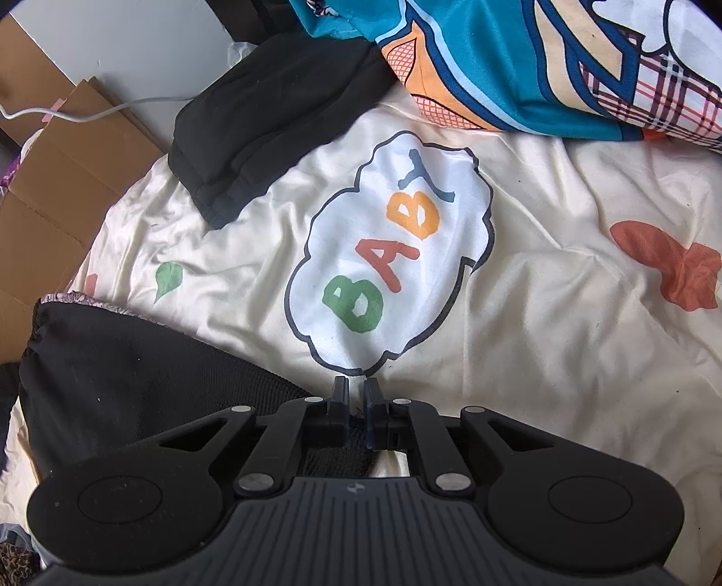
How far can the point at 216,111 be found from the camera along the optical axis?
0.296 metres

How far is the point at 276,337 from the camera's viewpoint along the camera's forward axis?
0.209m

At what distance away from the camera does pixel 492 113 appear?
184mm

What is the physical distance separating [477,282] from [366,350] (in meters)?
0.068

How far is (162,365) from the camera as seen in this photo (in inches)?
7.75

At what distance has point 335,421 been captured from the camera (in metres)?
0.093

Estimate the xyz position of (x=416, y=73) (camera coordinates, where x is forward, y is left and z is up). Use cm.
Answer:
(20.7, -4.5, 17.5)

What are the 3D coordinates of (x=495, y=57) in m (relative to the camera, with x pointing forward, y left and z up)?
(0.166, -0.094, 0.168)

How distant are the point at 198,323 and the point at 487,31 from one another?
0.970 ft

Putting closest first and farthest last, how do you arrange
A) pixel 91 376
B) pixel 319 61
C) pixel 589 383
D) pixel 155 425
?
pixel 589 383, pixel 155 425, pixel 91 376, pixel 319 61

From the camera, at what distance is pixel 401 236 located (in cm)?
20.2

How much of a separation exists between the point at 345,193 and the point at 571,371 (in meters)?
0.183

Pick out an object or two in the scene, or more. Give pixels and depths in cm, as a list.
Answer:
- teal patterned blanket (519, 59): 15.5 cm

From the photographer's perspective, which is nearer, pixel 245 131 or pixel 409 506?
pixel 409 506

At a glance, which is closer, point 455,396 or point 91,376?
point 455,396

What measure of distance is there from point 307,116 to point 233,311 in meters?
0.179

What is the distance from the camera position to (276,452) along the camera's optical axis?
2.61 inches

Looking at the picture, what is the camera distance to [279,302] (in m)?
0.218
